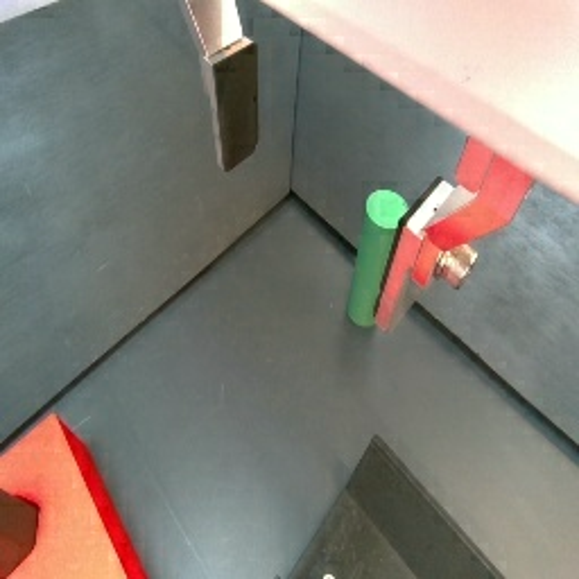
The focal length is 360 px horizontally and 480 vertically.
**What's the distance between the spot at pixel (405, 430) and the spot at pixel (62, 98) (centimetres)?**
35.3 centimetres

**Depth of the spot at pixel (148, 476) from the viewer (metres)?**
0.276 metres

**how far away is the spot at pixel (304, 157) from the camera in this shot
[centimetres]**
40.5 centimetres

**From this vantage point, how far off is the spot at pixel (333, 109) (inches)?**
15.2 inches

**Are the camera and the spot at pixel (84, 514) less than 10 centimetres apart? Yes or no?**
No

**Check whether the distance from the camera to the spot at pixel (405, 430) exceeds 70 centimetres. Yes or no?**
No

